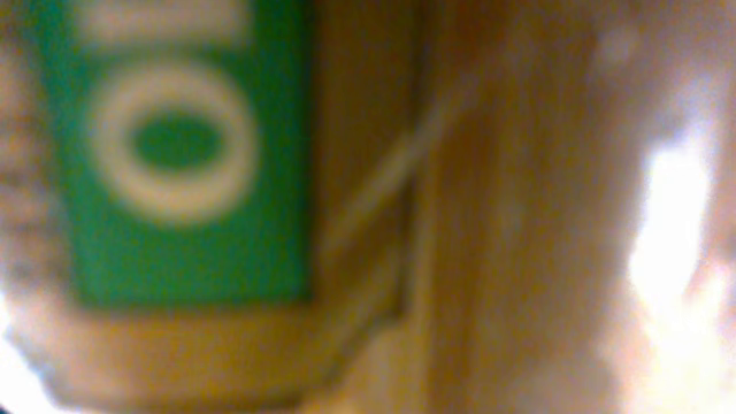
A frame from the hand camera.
Prompt: The spot at pixel (x=188, y=24) is less than 0.1 m from camera, true? (yes/no)
Response: Yes.

